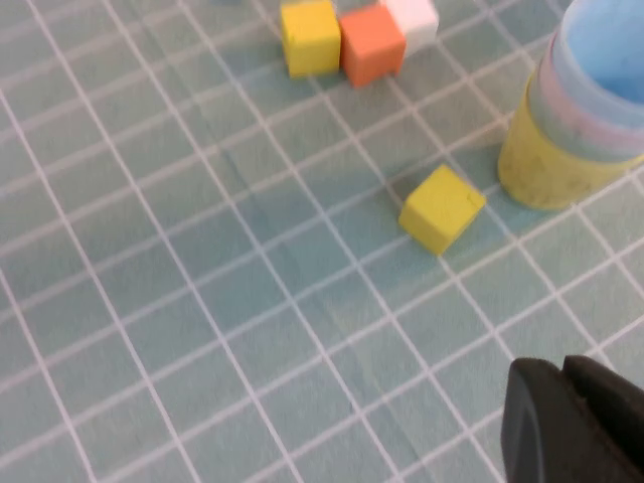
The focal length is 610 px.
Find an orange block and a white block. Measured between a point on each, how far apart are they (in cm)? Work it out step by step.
Orange block: pixel (374, 42), depth ≈ 39.9 cm
White block: pixel (415, 15), depth ≈ 41.7 cm
Offset across the image ≈ 3.7 cm
Depth offset = 41.7 − 39.9 = 1.8 cm
Straight-line distance = √(offset across the image² + depth offset²) = √(3.7² + 1.8²) = 4.1 cm
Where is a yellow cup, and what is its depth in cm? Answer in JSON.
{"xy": [546, 178], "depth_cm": 35.0}
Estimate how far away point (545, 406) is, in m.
0.094
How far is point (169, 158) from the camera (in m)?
0.404
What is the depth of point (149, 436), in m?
0.341
